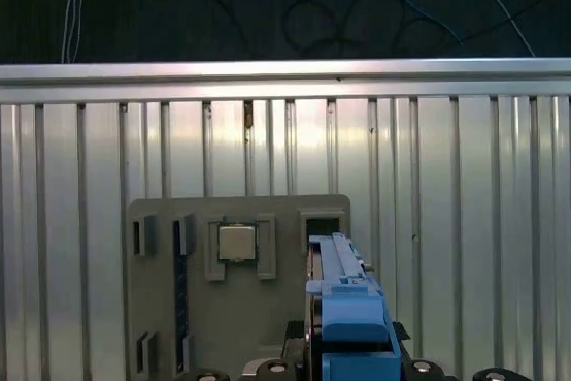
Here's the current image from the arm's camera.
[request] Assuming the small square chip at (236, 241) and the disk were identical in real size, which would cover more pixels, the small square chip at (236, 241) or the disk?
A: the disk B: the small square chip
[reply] A
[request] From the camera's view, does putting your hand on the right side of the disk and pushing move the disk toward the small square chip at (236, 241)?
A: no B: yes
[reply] B
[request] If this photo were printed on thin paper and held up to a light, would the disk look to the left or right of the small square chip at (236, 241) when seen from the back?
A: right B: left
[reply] B
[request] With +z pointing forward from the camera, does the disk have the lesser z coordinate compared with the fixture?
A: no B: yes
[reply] B
